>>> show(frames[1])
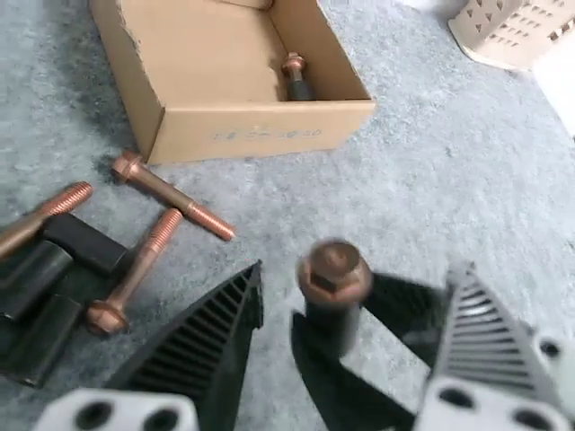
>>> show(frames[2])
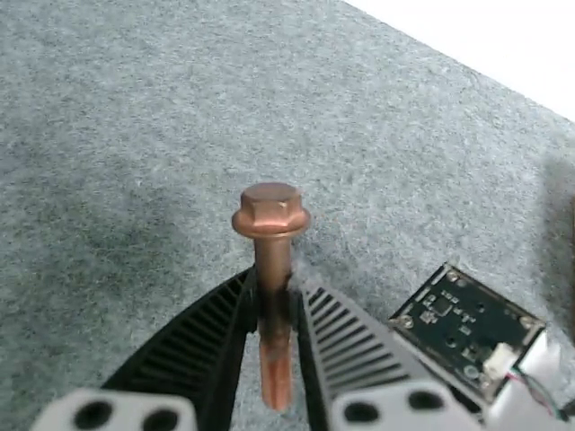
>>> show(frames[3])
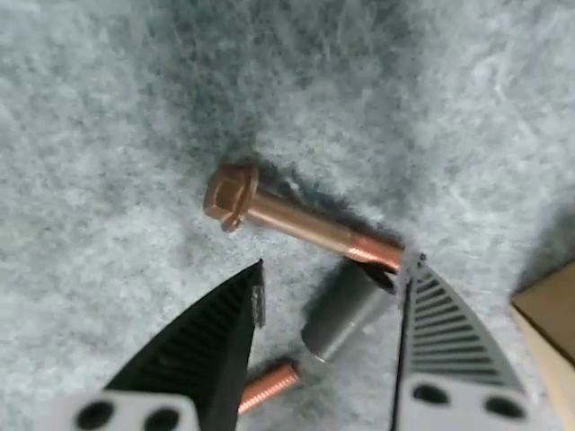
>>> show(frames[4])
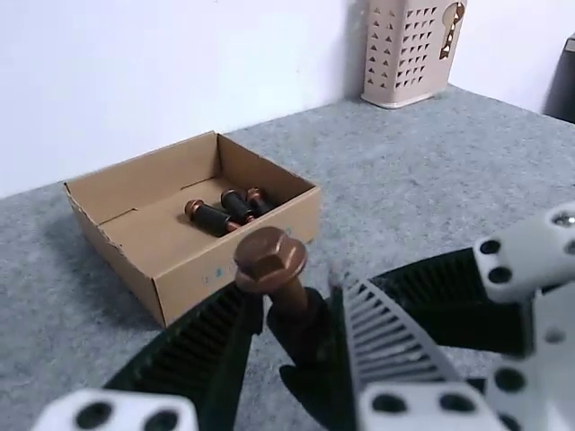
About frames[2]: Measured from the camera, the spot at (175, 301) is 23.5 centimeters away.
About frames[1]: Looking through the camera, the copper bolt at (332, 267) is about 10.7 centimeters away.
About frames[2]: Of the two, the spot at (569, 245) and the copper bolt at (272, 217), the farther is the spot at (569, 245).
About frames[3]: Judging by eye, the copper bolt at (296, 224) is 12.1 centimeters from the camera.
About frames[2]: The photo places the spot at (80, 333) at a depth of 21.7 centimeters.
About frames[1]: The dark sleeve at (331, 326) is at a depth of 11.6 centimeters.
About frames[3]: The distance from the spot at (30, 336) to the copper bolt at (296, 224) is 9.6 centimeters.
